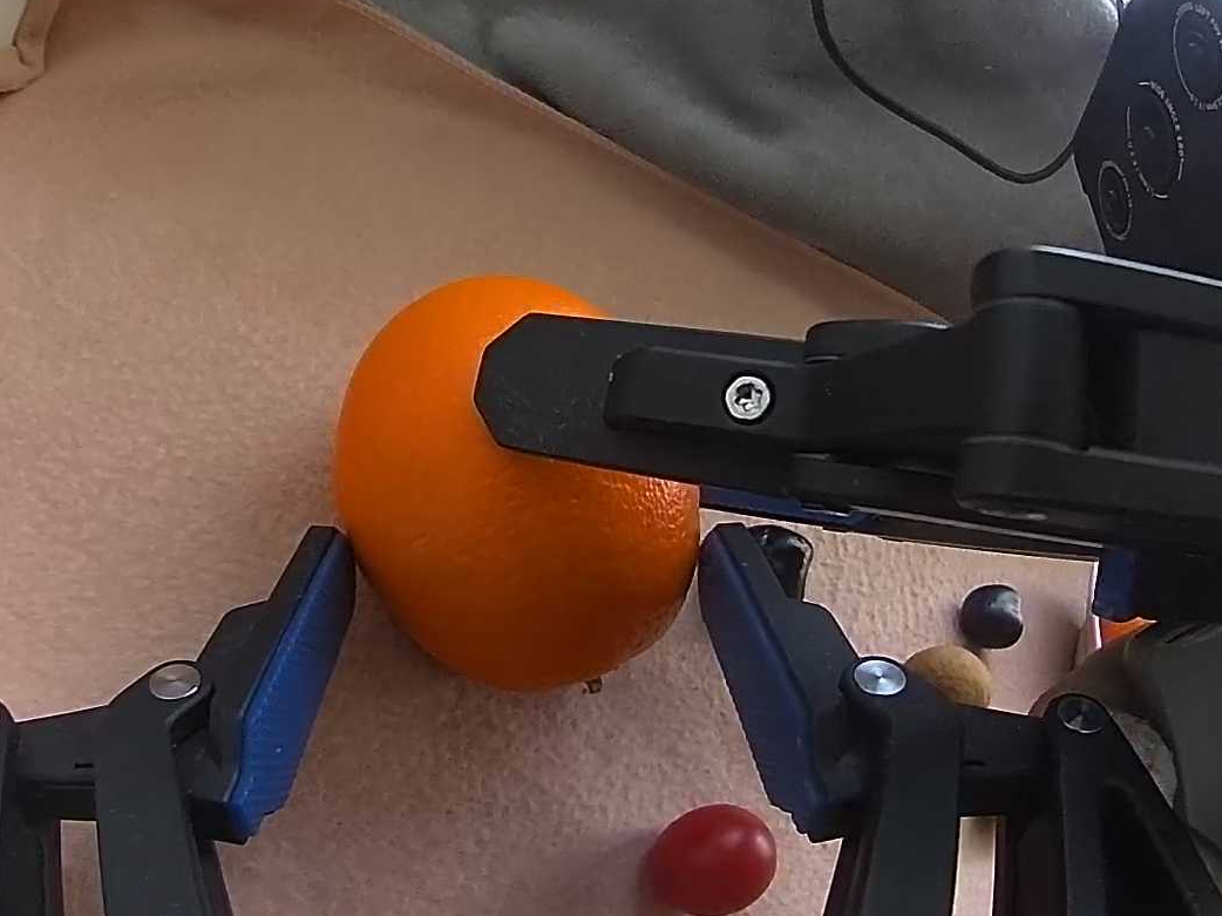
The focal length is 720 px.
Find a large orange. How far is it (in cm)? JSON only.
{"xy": [525, 569], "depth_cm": 9.8}
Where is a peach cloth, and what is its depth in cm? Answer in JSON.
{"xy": [102, 294], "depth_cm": 14.2}
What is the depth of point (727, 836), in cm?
11.0
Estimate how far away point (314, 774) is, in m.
0.104
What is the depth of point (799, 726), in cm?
7.1
